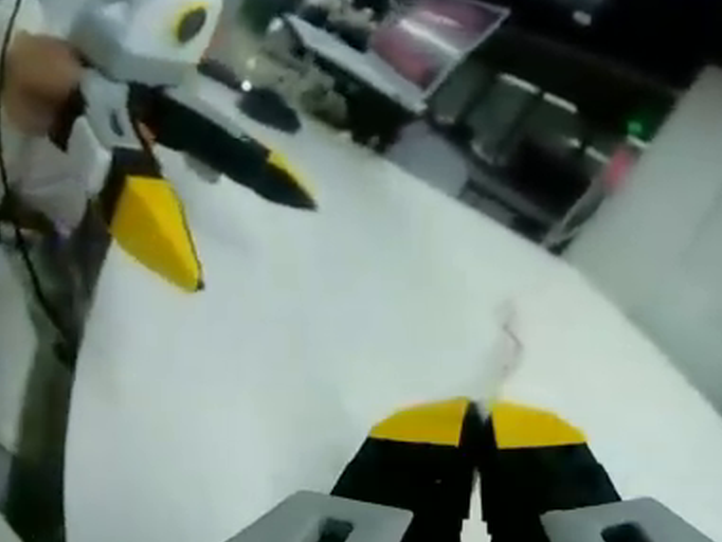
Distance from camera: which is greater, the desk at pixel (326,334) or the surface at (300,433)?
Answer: the desk at pixel (326,334)
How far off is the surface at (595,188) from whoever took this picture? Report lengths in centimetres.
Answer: 263.4 cm
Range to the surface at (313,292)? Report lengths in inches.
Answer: 11.3 in
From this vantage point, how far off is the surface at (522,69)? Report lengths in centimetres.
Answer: 369.8 cm
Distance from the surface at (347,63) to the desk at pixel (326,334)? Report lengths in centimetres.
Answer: 51.9 cm
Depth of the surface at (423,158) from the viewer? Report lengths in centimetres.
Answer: 255.7 cm
